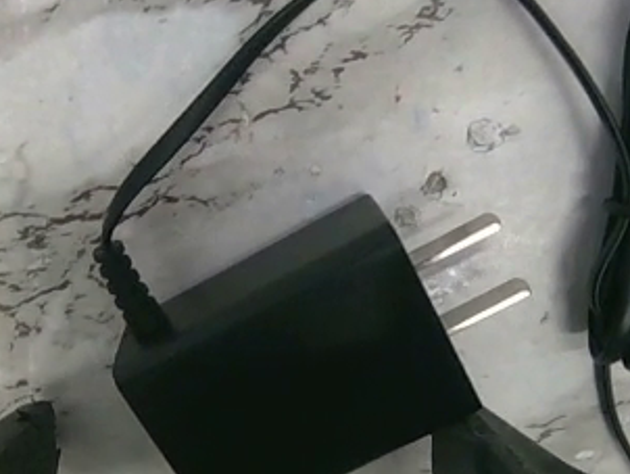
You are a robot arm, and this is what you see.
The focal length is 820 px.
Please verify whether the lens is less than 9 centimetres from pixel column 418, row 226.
no

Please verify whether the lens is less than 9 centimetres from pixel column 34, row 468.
no

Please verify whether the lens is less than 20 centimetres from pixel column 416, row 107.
yes

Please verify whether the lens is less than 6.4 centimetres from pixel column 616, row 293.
no

